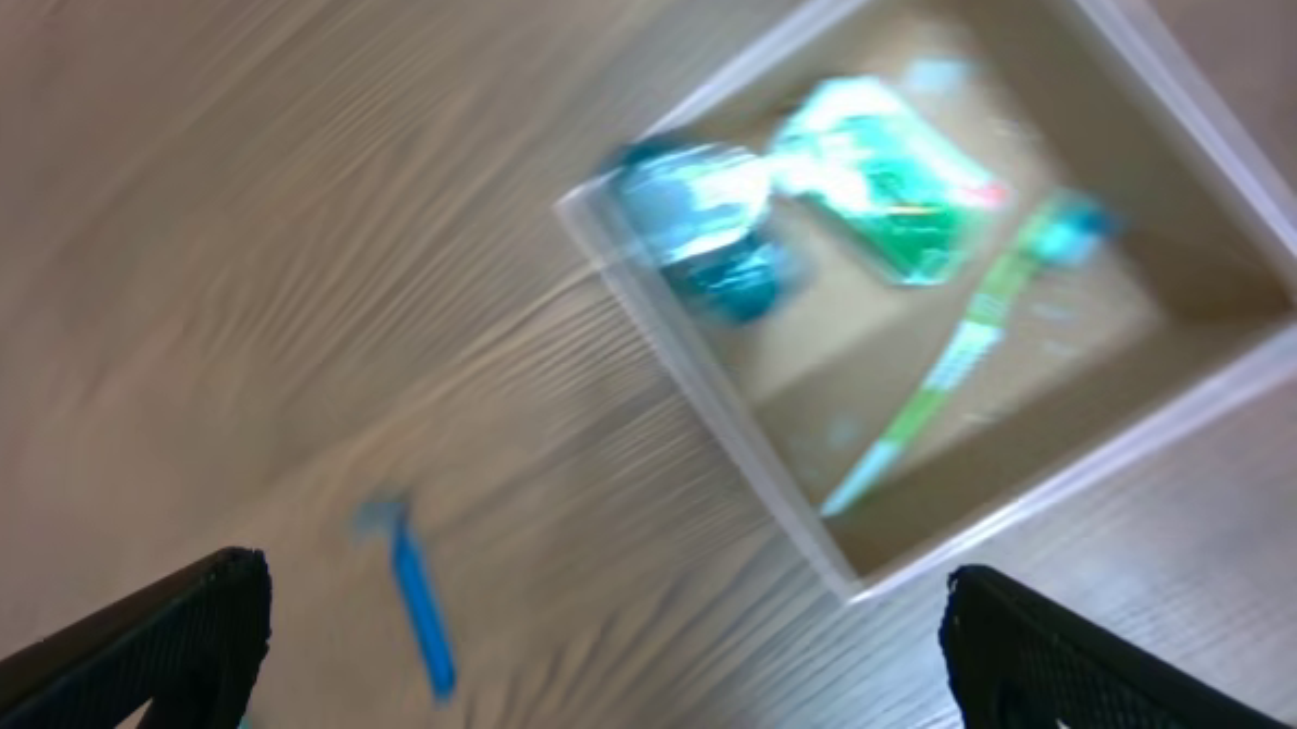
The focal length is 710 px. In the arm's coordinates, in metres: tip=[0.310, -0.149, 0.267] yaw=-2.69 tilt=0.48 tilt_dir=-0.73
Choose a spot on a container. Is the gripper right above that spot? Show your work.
Container: at (1015, 35)
Spot straight below the gripper: (702, 398)
Offset right in the picture ≈ 0.130 m
Offset up in the picture ≈ 0.159 m
Picture right, in the arm's axes = (cos(yaw), sin(yaw)) = (cos(-2.69), sin(-2.69)) = (-0.900, -0.436)
Picture up, in the arm's axes = (-sin(yaw), cos(yaw)) = (0.436, -0.900)
Move = offset right × picture right + offset up × picture up = 0.130 × (-0.900, -0.436) + 0.159 × (0.436, -0.900) = (-0.048, -0.200) m
New position = tip + move = (0.310, -0.149) + (-0.048, -0.200) = (0.262, -0.349) m
Length of the move = √((-0.048)² + (-0.200)²) = 0.206 m
Lined up (within 0.02 m)? 0.206 ≥ 0.02, so no
